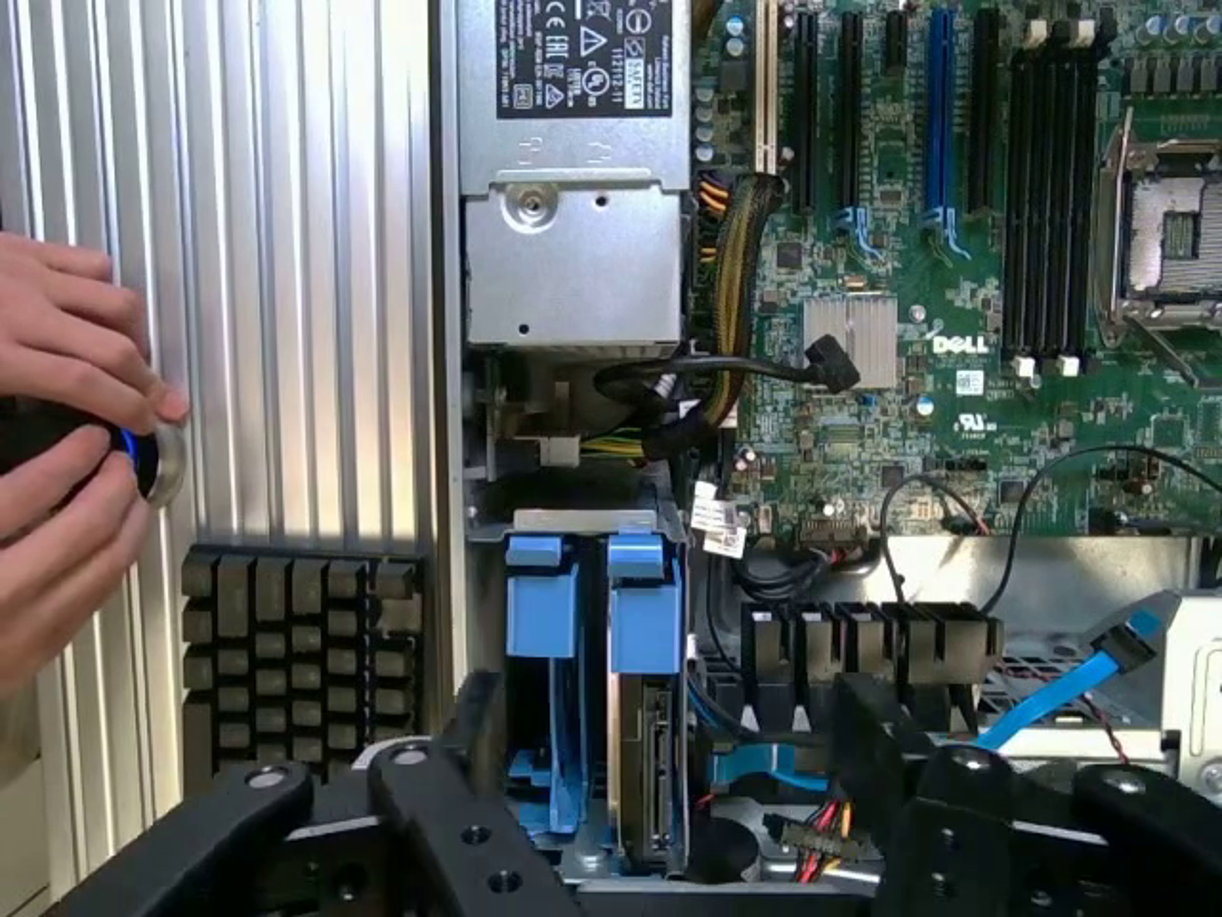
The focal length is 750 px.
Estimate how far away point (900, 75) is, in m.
0.350
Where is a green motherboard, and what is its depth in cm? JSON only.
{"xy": [951, 411], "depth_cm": 36.3}
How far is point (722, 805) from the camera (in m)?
0.294
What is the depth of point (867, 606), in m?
0.323
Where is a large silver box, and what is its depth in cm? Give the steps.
Pixel: (575, 123)
Edge pixels: (461, 178), (688, 178)
Span in pixels = 688 - 461 = 227 px
True span ≈ 6.6 cm
Distance = focal length · true span / span in pixels = 750 · 6.6 / 227 = 21.8 cm
